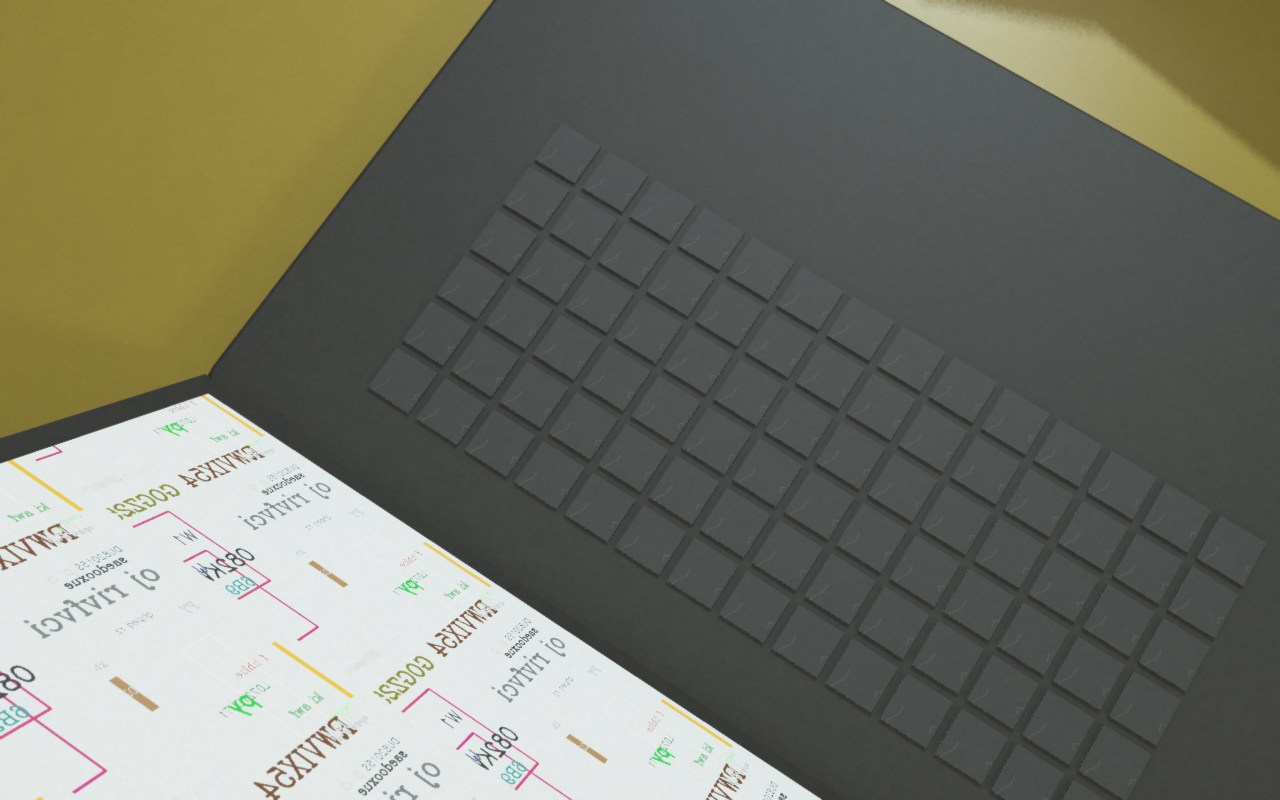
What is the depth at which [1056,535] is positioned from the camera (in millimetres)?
454

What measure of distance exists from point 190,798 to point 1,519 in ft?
0.316

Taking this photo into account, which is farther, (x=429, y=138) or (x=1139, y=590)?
(x=429, y=138)

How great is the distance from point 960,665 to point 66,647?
0.835ft

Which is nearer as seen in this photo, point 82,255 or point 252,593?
point 252,593

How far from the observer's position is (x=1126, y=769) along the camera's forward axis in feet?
1.423

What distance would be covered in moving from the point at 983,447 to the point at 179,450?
0.802 feet

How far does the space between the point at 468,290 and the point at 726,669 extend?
0.147 metres

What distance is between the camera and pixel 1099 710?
0.439 meters

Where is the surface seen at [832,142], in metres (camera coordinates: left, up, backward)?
(-0.065, 0.087, -0.492)

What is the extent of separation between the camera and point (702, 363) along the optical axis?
1.542ft

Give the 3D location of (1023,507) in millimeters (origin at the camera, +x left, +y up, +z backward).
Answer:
(-120, -34, -456)

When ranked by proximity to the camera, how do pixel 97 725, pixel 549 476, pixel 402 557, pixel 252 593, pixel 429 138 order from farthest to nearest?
pixel 429 138
pixel 549 476
pixel 402 557
pixel 252 593
pixel 97 725

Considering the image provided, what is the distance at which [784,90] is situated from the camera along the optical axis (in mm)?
498

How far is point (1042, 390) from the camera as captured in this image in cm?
46.7

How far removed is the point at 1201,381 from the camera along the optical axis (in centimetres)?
46.8

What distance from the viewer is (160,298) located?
491 millimetres
